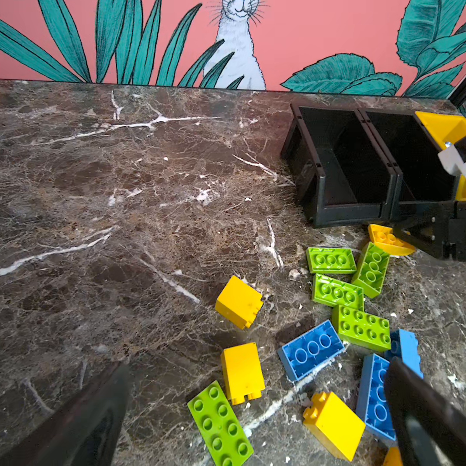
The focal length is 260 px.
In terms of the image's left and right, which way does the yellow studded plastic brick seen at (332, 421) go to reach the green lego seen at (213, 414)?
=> left
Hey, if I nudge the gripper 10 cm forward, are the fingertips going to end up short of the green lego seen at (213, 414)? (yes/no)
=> no
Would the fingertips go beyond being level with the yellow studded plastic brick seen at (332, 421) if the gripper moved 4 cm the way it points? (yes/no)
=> no
